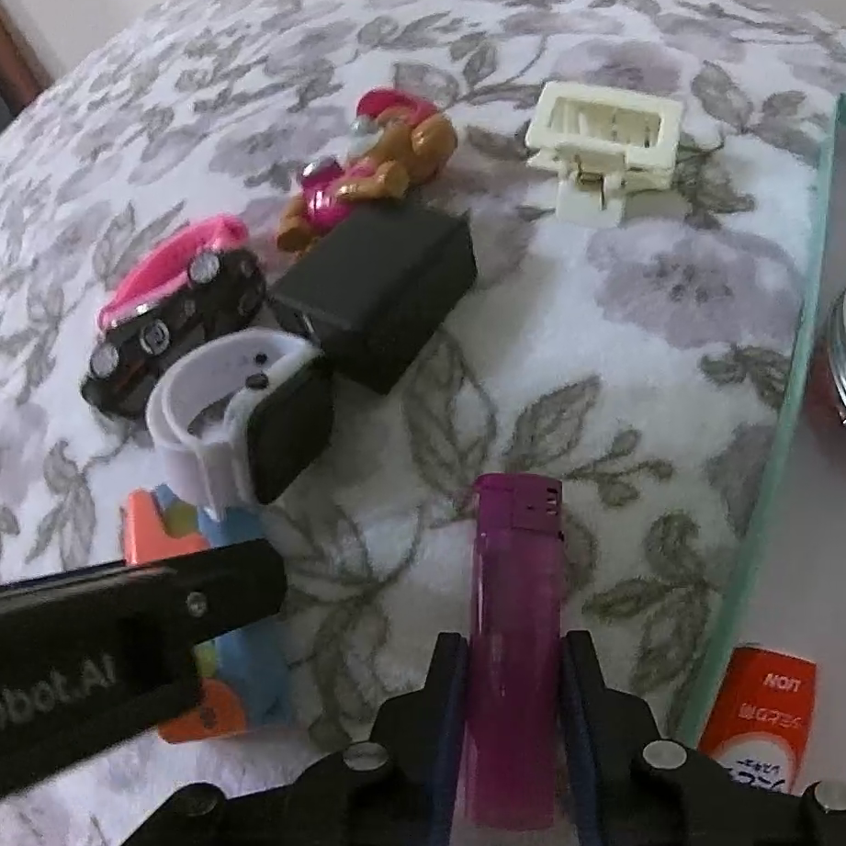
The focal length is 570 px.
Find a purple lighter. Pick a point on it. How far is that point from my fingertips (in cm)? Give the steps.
Where the fingertips would meet: pixel (510, 656), depth ≈ 12.9 cm
Purple lighter: pixel (508, 768), depth ≈ 11.2 cm
Ahead = object depth − fingertip depth = 11.2 − 12.9 = -1.7 cm
Right of the fingertips ≈ -0.1 cm
Down from the fingertips ≈ 2.1 cm
Straight-line distance = √(ahead² + right² + down²) = √((-1.7)² + (-0.1)² + 2.1²) = 2.7 cm
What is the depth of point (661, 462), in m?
0.145
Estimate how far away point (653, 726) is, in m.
0.089
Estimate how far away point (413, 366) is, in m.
0.163
